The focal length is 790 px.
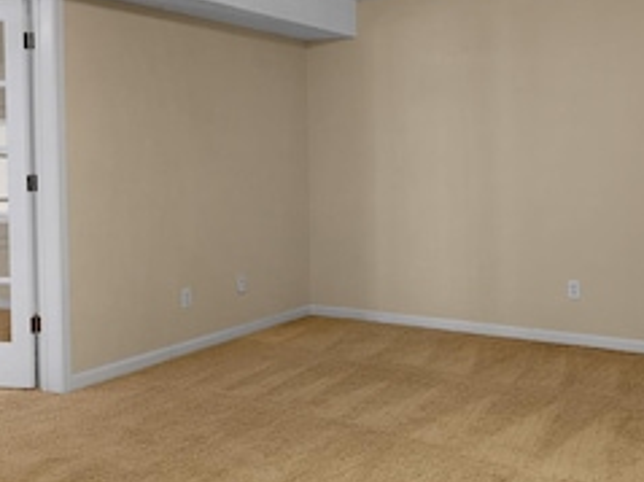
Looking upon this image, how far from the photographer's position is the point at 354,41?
5.78 m

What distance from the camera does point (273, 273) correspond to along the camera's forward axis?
19.2 ft

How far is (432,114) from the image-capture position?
5504 mm

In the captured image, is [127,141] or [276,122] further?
[276,122]

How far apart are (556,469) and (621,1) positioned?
298 cm

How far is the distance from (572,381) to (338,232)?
2.26 m

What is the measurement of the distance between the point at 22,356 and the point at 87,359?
33cm

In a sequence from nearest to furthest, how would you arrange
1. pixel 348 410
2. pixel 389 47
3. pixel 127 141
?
pixel 348 410, pixel 127 141, pixel 389 47

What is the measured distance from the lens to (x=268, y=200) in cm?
578

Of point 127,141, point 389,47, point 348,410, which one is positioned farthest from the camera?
point 389,47

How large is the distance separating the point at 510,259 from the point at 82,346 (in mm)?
2749

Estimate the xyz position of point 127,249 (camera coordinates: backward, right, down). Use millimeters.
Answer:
(-4716, -1130, 29)

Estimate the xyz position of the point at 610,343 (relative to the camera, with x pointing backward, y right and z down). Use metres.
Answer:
(-4.98, 1.83, 0.63)

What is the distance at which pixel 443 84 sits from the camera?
17.8 feet

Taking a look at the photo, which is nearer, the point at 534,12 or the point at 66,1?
the point at 66,1

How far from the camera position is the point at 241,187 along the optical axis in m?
5.53

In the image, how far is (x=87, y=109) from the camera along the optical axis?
441 cm

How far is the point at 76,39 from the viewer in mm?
4300

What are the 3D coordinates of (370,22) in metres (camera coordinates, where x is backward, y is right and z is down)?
(-5.67, 0.36, -1.62)

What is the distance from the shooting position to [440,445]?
11.4 ft

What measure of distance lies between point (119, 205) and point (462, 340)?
2.38 meters

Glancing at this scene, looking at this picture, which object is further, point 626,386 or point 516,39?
point 516,39

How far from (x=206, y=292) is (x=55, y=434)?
169 centimetres
